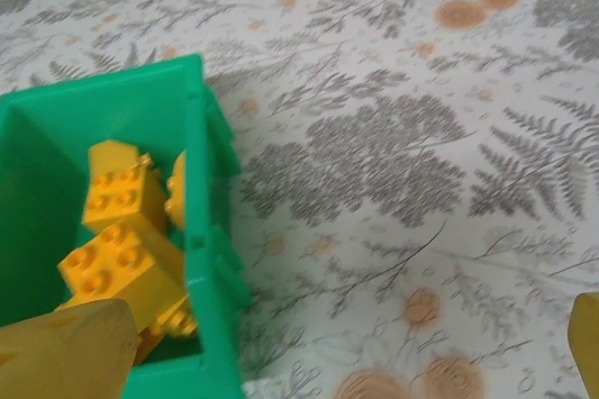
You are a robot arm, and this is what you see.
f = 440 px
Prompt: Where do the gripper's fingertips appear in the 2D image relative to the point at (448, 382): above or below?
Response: above

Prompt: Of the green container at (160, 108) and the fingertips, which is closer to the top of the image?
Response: the green container at (160, 108)

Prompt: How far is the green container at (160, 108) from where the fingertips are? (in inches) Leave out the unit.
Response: 8.4

